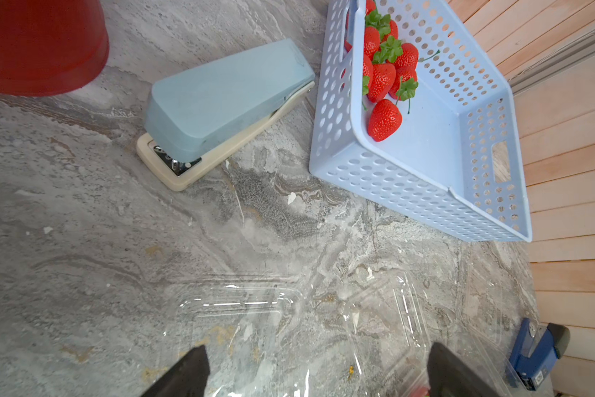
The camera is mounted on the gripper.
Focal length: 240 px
1. width of the pale-blue stapler? Report lengths in inches.
2.6 inches
2. how long the pale-blue stapler in real life
Report lengths in inches.
5.5 inches
